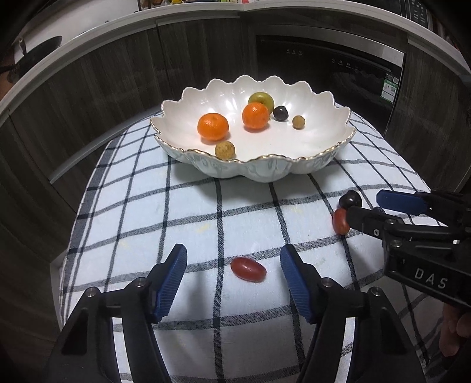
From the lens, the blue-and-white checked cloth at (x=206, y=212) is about 19 centimeters away.
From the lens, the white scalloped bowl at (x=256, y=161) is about 14 centimeters away.
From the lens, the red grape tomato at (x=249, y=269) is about 14 centimeters away.
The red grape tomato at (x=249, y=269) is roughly 2 centimeters across.
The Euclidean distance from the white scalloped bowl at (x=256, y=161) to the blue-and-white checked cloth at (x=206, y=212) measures 8 centimeters.
